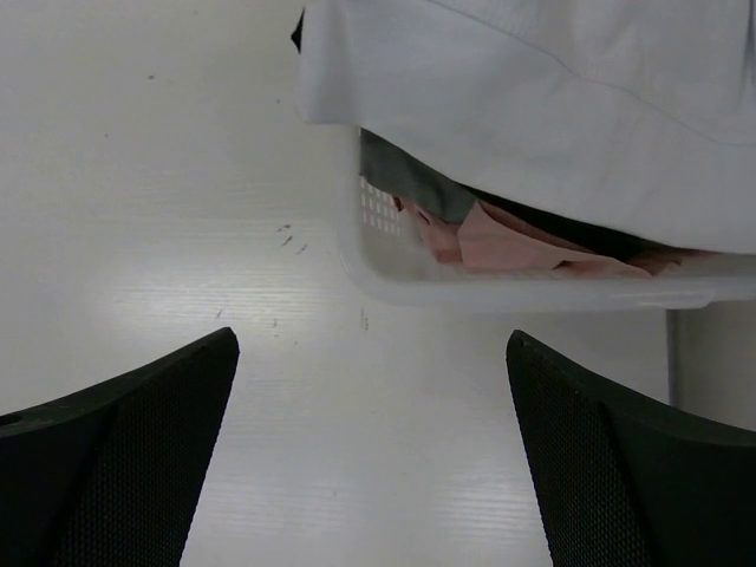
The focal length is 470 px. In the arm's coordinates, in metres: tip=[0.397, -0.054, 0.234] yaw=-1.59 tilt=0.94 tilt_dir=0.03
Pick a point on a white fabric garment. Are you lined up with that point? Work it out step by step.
White fabric garment: pixel (605, 112)
Where the gripper would land if lowered straight down: (401, 322)
Error right in the picture ~ 0.108 m
Error up in the picture ~ 0.109 m
Picture right, in the arm's axes = (cos(yaw), sin(yaw)) = (cos(-1.59), sin(-1.59)) = (-0.019, -1.000)
Picture up, in the arm's axes = (-sin(yaw), cos(yaw)) = (1.000, -0.019)
Move = error right * picture right + error up * picture up = 0.108 * (-0.019, -1.000) + 0.109 * (1.000, -0.019) = (0.107, -0.110) m
Goal = tip + move = (0.397, -0.054) + (0.107, -0.110) = (0.504, -0.164) m
Length of the move = sqrt(0.107**2 + (-0.110)**2) = 0.153 m
Lined up (within 0.02 m)? 0.153 >= 0.02, so no
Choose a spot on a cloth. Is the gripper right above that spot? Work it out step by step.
Cloth: pixel (491, 241)
Where the gripper would land if lowered straight down: (401, 322)
Error right in the picture ~ 0.056 m
Error up in the picture ~ 0.050 m
Picture right, in the arm's axes = (cos(yaw), sin(yaw)) = (cos(-1.59), sin(-1.59)) = (-0.019, -1.000)
Picture up, in the arm's axes = (-sin(yaw), cos(yaw)) = (1.000, -0.019)
Move = error right * picture right + error up * picture up = 0.056 * (-0.019, -1.000) + 0.050 * (1.000, -0.019) = (0.049, -0.057) m
Goal = tip + move = (0.397, -0.054) + (0.049, -0.057) = (0.446, -0.111) m
Length of the move = sqrt(0.049**2 + (-0.057)**2) = 0.075 m
Lined up (within 0.02 m)? 0.075 >= 0.02, so no
